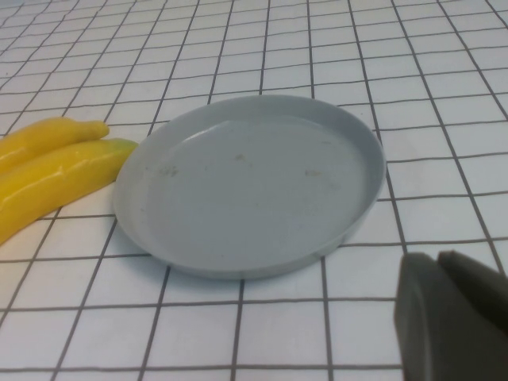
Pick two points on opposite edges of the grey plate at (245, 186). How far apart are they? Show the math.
Actual size ~ 18.3 cm
Opposite edges: (113, 202), (385, 172)
Apparent size = sqrt((385 - 113)**2 + (202 - 172)**2) = 274 px
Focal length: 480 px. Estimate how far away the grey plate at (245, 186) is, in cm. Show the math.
Distance from the camera = focal length * actual size / apparent size = 480 * 18.3 / 274 = 32.1 cm
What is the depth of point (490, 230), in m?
0.288
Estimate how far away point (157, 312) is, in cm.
27.4
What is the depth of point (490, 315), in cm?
8.9
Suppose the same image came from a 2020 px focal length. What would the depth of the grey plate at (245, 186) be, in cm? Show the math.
Distance from the camera = focal length * actual size / apparent size = 2020 * 18.3 / 274 = 134.9 cm
